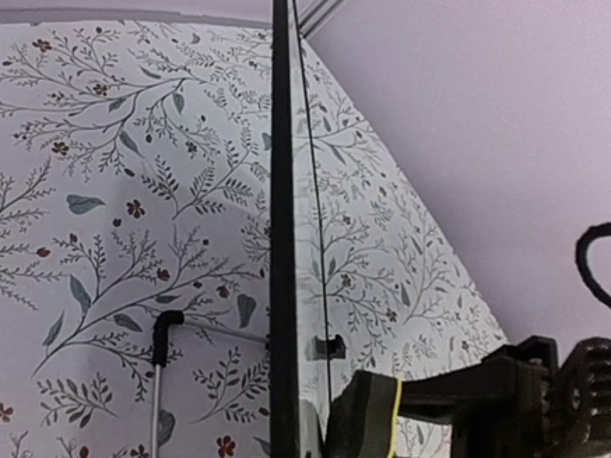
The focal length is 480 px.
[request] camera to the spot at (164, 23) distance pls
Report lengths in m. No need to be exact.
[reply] 0.53 m.
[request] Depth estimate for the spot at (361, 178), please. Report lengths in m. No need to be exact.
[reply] 0.65 m.
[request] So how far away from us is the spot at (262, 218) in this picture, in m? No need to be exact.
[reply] 0.47 m.
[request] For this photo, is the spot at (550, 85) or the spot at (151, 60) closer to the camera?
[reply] The spot at (151, 60).
